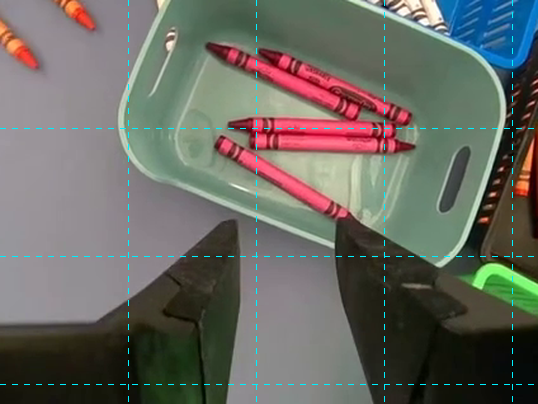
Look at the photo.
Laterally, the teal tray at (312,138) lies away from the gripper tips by 2 cm right.
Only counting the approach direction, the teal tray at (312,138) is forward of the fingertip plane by 12 cm.
